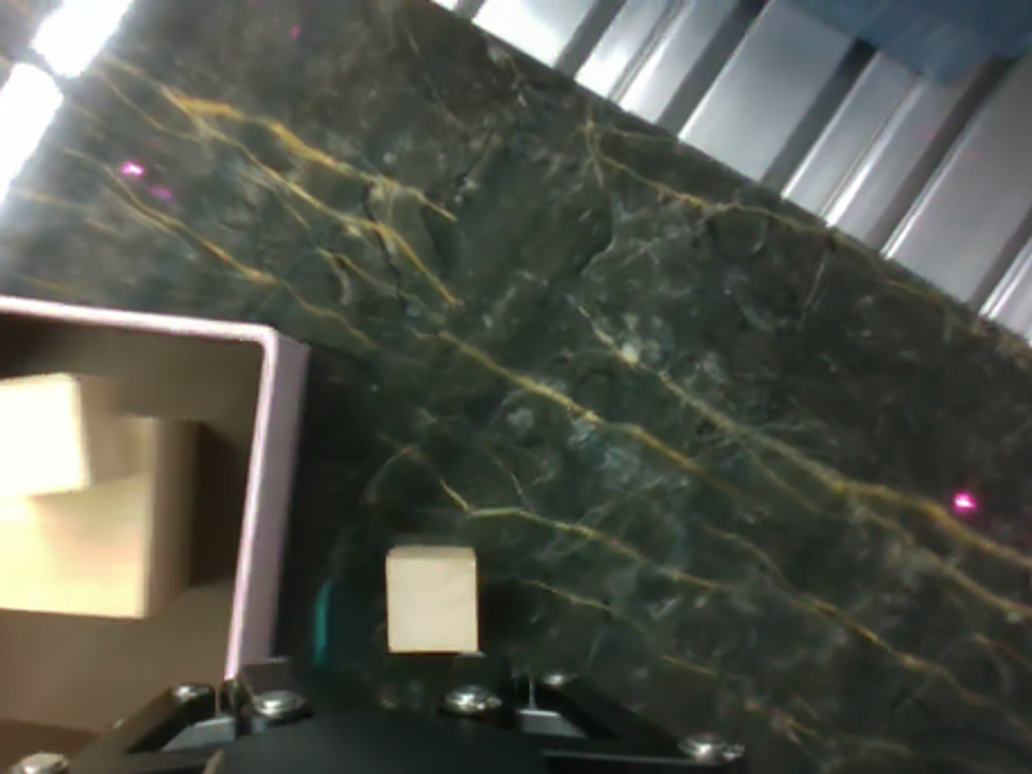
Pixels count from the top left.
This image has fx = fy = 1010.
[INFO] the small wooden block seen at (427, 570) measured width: 1 inch.
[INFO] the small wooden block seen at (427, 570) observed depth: 12 inches.
